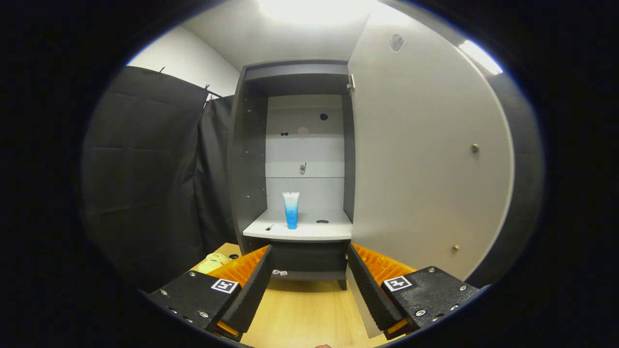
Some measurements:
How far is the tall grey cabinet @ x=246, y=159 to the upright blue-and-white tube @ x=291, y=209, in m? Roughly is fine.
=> ~0.23 m
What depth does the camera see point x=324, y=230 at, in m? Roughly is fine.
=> ~0.45 m
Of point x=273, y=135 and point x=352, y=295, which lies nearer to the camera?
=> point x=352, y=295
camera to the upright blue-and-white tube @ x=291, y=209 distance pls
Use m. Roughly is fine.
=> ~0.46 m
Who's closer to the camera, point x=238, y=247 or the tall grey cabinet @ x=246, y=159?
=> the tall grey cabinet @ x=246, y=159
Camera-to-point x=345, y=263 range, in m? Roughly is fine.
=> ~0.49 m
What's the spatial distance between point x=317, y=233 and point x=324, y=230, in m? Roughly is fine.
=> ~0.03 m
